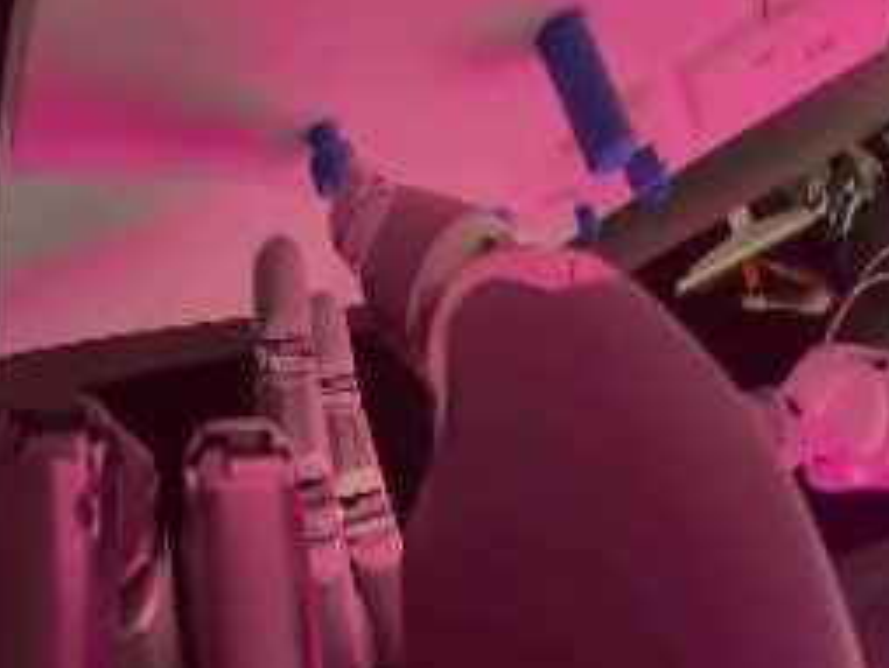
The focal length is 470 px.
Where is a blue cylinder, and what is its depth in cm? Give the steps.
Position in the image: (575, 68)
Edges: (554, 15), (618, 170)
Size in pixels = √((618 − 554)² + (170 − 15)²) = 168 px
True size ≈ 4.4 cm
Depth = focal length × true size / size in pixels = 470 × 4.4 / 168 = 12.3 cm
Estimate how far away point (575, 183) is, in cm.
26.5
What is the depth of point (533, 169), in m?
0.226
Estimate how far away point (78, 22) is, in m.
0.061
